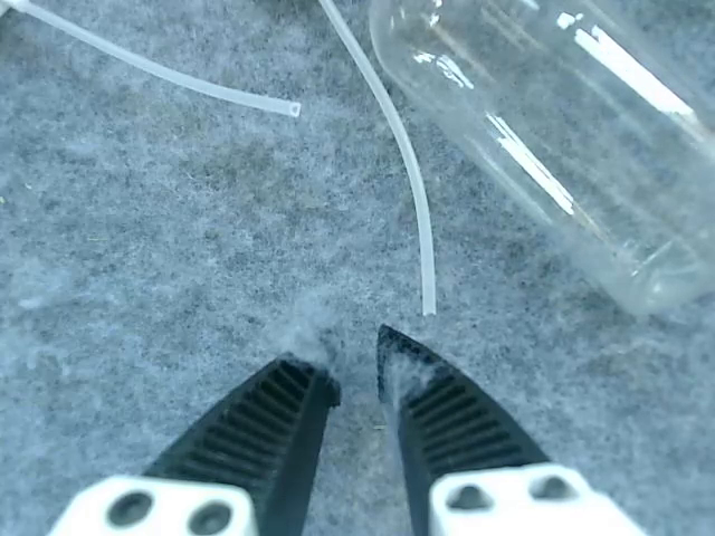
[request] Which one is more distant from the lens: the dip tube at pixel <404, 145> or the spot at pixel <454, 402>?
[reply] the dip tube at pixel <404, 145>
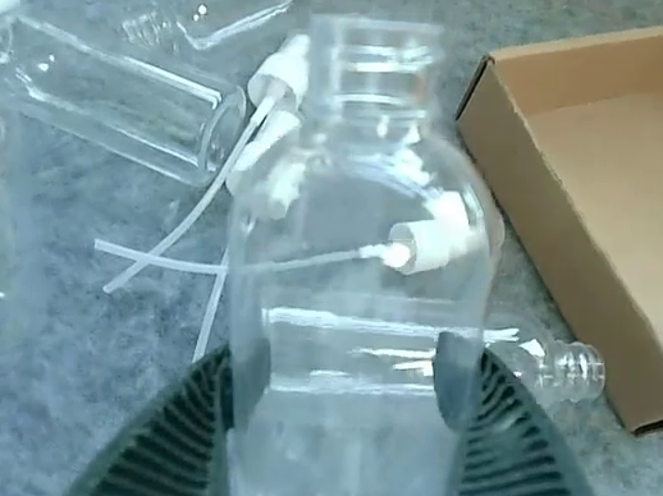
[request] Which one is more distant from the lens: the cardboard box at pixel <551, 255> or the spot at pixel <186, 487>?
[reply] the cardboard box at pixel <551, 255>
